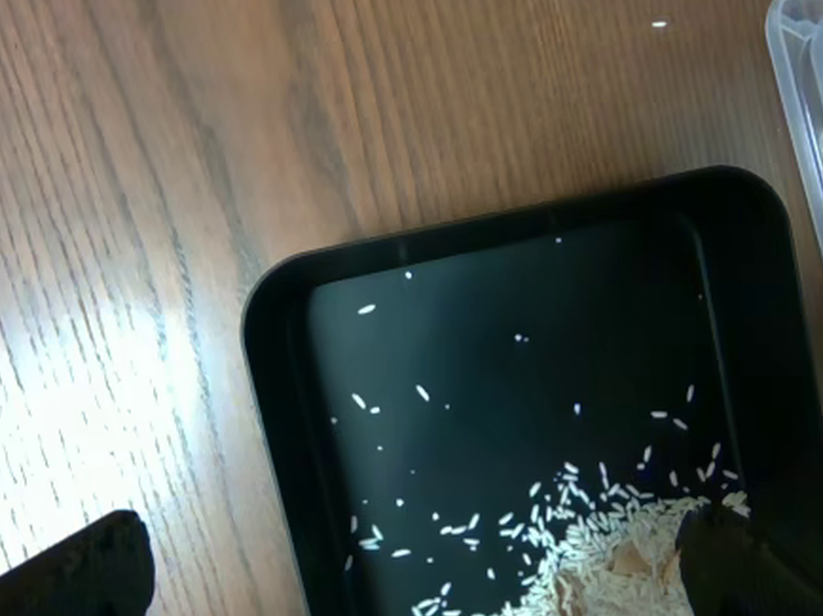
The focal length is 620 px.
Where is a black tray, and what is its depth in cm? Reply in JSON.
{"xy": [641, 281], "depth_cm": 24.2}
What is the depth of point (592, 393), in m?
0.243
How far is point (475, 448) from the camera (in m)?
0.239
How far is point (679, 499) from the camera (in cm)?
24.9
